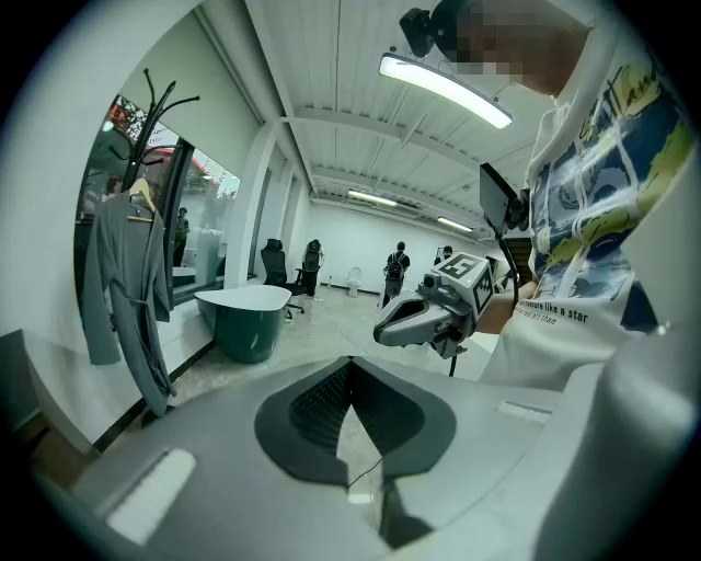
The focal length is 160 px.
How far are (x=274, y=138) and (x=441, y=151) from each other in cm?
217.5

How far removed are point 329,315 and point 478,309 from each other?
2.73 m

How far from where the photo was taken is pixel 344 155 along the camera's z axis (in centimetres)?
252.8

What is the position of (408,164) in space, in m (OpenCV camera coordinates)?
(1.002, -1.986, 2.458)

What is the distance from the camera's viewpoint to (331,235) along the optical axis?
176.16 inches

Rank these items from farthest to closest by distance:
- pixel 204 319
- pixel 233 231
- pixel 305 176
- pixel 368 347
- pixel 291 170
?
pixel 305 176, pixel 291 170, pixel 368 347, pixel 233 231, pixel 204 319

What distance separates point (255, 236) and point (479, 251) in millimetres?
6525

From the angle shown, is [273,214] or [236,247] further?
[273,214]

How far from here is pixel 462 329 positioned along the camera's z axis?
0.690ft

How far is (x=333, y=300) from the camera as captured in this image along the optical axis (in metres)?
3.67

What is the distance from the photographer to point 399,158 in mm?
2323

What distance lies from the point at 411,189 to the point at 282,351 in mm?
3906

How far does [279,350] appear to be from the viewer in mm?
1594

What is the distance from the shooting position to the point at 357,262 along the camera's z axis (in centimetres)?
466.3

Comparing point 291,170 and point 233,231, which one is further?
point 291,170

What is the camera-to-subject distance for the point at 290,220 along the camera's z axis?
327.0cm

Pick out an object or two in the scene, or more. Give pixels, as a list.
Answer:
- robe [129,288]

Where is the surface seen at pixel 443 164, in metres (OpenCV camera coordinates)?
(1.496, -1.844, 2.152)
